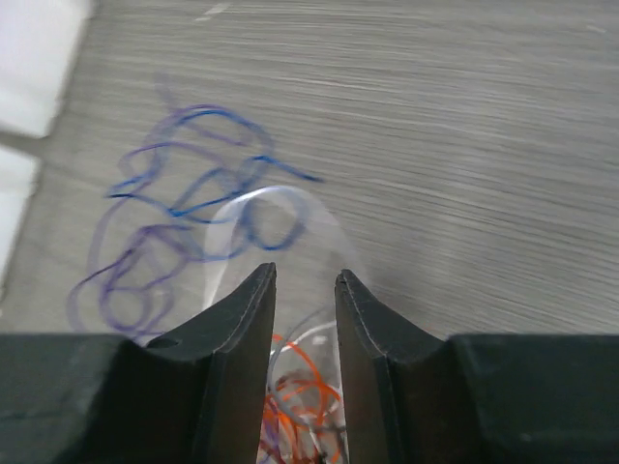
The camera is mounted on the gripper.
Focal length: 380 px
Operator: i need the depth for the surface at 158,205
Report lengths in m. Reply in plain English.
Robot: The camera sees the surface at 158,205 at a depth of 0.259 m.
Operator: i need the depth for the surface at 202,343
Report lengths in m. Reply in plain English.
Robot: The camera sees the surface at 202,343 at a depth of 0.075 m.
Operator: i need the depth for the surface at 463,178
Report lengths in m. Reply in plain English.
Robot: The camera sees the surface at 463,178 at a depth of 0.189 m.
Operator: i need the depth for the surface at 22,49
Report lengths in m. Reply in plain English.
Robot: The camera sees the surface at 22,49 at a depth of 0.280 m.
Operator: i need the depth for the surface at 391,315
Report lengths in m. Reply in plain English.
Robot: The camera sees the surface at 391,315 at a depth of 0.096 m.
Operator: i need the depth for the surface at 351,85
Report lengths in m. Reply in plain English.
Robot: The camera sees the surface at 351,85 at a depth of 0.221 m.
